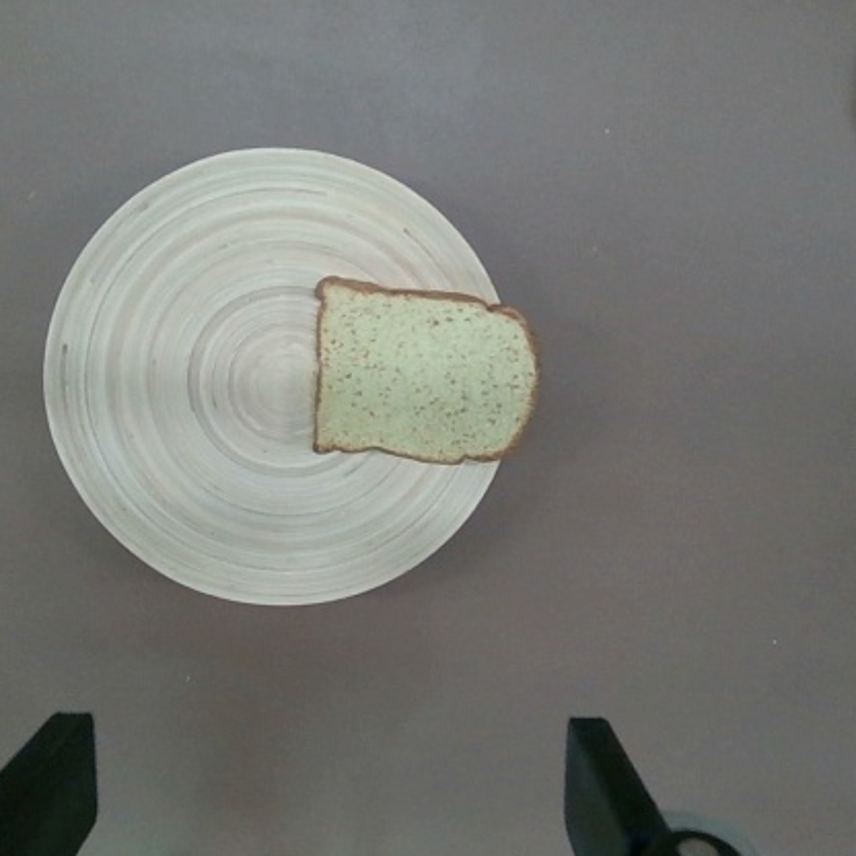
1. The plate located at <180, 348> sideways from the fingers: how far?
126 mm to the left
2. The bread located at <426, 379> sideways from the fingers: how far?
36 mm to the right
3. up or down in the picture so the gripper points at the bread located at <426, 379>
Up
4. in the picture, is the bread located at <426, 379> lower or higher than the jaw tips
Higher
